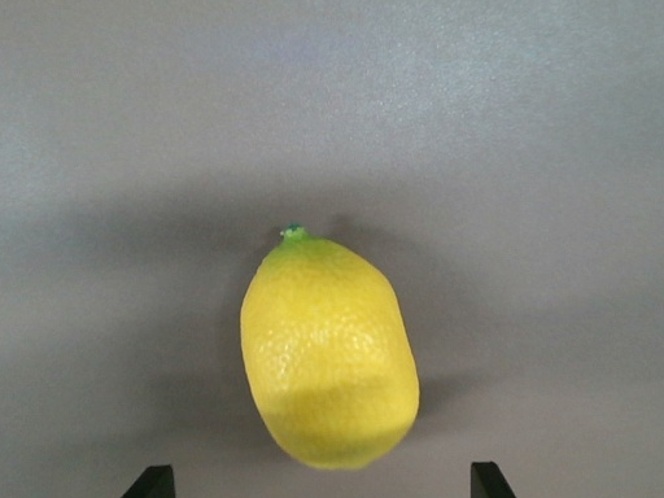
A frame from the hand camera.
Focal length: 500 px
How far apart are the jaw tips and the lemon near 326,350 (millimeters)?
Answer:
The gap from the gripper tips to the lemon near 326,350 is around 40 millimeters.
